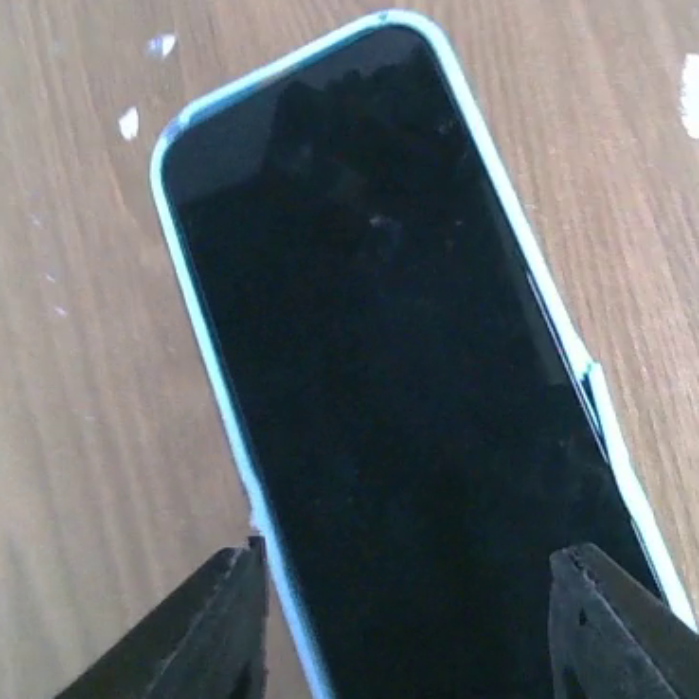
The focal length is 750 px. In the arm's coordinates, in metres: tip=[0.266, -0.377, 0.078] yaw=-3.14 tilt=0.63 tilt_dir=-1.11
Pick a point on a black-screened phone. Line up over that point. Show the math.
Black-screened phone: pixel (385, 376)
Going straight down, the gripper lands at: (492, 528)
Gap right in the image ≈ -0.022 m
Gap up in the image ≈ 0.031 m
Image right, in the arm's axes = (cos(yaw), sin(yaw)) = (cos(-3.14), sin(-3.14)) = (-1.000, -0.002)
Image up, in the arm's axes = (-sin(yaw), cos(yaw)) = (0.002, -1.000)
Move = gap right · image right + gap up · image up = -0.022 · (-1.000, -0.002) + 0.031 · (0.002, -1.000) = (0.022, -0.031) m
New position = tip + move = (0.266, -0.377) + (0.022, -0.031) = (0.288, -0.408) m
Length of the move = √(0.022² + (-0.031)²) = 0.038 m
Already lined up (within 0.02 m)? 0.038 ≥ 0.02, so no
